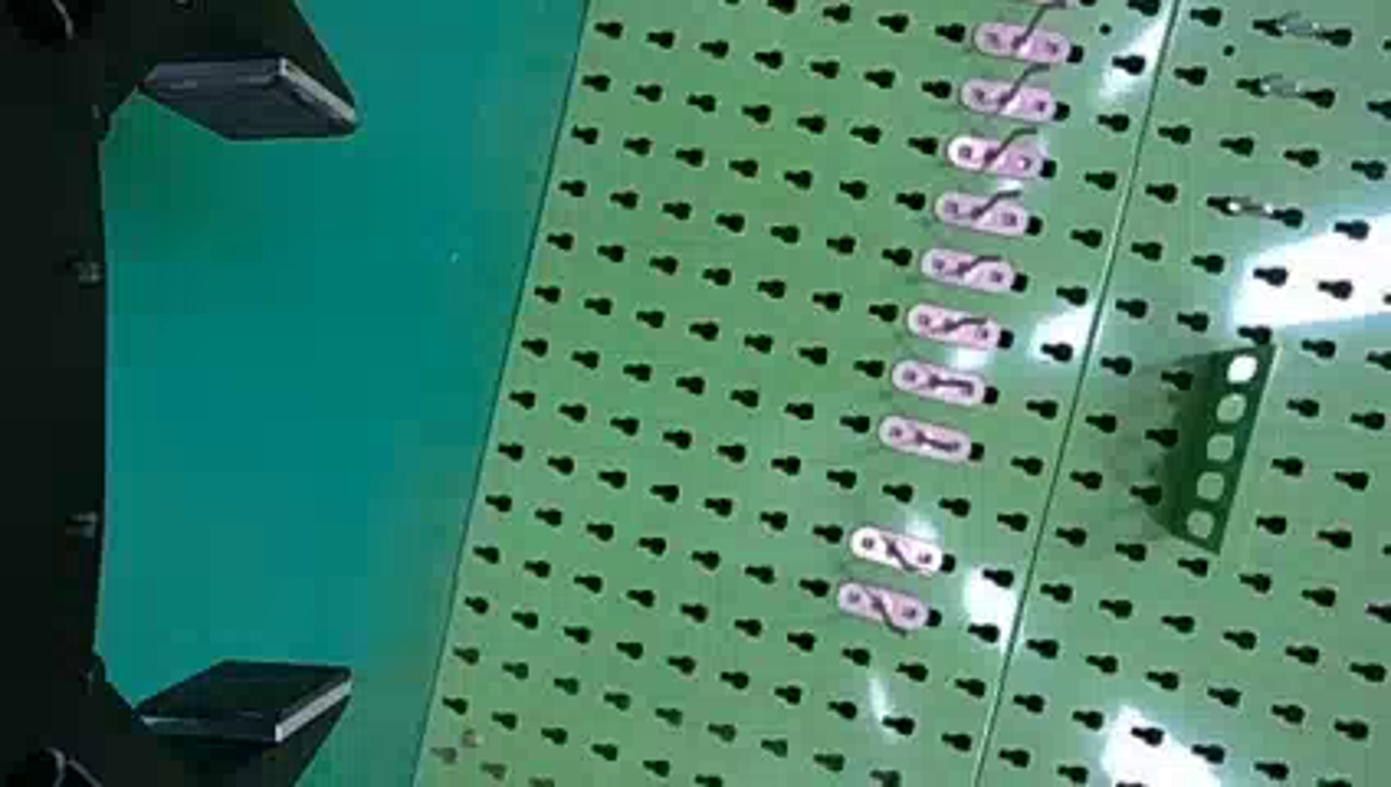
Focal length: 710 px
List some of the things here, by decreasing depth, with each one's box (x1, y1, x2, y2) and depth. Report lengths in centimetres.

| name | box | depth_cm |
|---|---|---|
| green perforated metal board | [420, 0, 1391, 787] | 69.7 |
| metal hook | [1214, 197, 1276, 220] | 66.9 |
| metal hook | [1253, 72, 1306, 98] | 66.3 |

